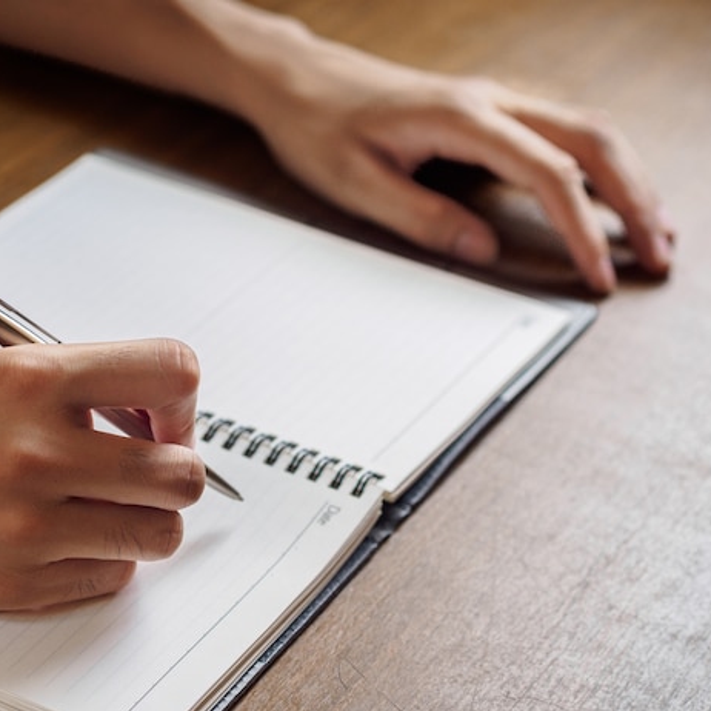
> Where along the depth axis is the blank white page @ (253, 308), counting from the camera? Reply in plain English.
From the lens, the blank white page @ (253, 308) is about 77.0 centimeters away.
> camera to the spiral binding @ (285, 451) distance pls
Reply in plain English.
The estimated depth of the spiral binding @ (285, 451) from the camera is 69.4 centimeters.
